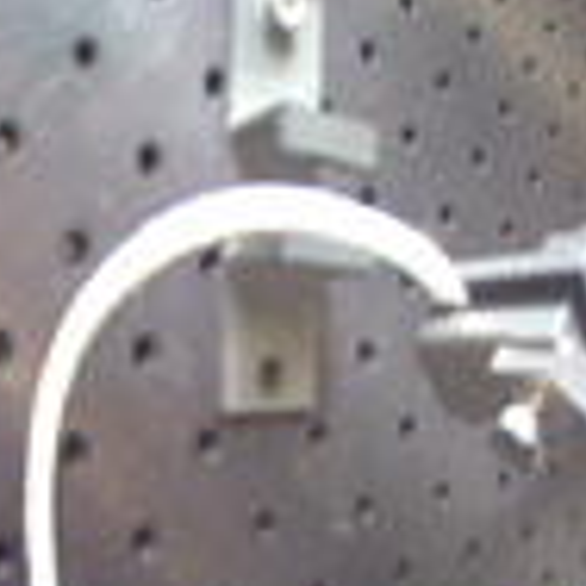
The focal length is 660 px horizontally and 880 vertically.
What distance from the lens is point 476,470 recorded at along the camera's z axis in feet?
0.698

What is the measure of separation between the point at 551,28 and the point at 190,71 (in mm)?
172

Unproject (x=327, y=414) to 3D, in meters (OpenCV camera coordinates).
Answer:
(0.009, 0.025, 0.176)

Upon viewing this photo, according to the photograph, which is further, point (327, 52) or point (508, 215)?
point (508, 215)

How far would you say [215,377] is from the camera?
0.156 metres

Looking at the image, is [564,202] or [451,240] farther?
[564,202]

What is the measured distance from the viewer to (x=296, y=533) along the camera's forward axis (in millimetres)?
169

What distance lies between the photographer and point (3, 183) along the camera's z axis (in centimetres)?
12.7

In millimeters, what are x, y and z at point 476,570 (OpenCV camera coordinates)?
(64, 72, 213)

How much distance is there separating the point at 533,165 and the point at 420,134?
0.063 m

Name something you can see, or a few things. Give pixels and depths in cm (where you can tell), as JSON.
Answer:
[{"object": "clip", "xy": [271, 321], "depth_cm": 16.2}, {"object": "cable", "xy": [171, 227]}]

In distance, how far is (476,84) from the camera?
0.218m

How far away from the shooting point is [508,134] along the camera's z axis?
22.8 cm

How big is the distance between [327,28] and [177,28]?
4.7 cm

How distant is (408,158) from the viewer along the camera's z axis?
0.645ft

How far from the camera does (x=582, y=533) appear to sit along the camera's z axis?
25.7 cm

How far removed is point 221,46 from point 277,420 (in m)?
0.072

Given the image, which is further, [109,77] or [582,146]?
[582,146]
